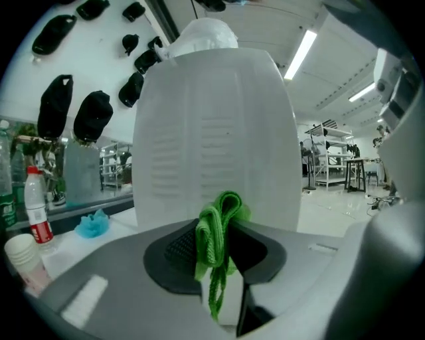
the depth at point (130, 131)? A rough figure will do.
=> 51 centimetres
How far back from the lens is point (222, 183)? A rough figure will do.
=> 13 centimetres
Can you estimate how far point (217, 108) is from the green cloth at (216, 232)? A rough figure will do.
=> 15 centimetres
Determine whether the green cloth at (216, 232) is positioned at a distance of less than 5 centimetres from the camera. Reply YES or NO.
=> NO
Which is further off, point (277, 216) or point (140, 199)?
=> point (140, 199)
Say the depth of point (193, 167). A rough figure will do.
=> 13 centimetres
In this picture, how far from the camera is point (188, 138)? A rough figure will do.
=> 14 centimetres
